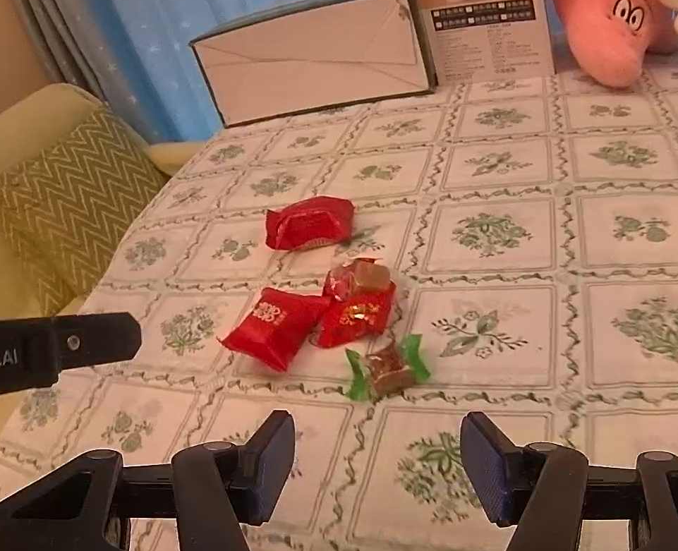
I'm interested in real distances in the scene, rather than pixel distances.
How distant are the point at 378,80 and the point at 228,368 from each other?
1.257 ft

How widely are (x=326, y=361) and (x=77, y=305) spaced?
1026 mm

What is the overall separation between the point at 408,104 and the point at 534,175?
219 millimetres

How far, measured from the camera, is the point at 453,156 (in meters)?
0.430

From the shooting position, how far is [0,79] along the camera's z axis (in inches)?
49.92

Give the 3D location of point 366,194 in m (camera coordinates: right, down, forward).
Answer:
(0.022, -0.065, 0.424)

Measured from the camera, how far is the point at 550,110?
0.452m

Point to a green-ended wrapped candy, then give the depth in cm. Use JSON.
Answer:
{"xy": [386, 367], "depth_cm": 26.7}

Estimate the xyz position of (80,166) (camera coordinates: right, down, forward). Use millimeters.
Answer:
(-615, -261, 1131)

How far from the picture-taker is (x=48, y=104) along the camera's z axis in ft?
3.973

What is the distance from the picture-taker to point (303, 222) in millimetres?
382

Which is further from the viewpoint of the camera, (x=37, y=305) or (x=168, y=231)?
(x=37, y=305)

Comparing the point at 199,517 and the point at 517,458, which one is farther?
the point at 517,458

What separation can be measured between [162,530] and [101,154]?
1126 mm

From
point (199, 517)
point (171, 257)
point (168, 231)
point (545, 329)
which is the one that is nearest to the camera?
point (199, 517)

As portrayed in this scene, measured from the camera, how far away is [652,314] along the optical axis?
0.249 metres

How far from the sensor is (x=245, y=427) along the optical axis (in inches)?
11.13

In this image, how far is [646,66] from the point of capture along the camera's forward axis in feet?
1.574
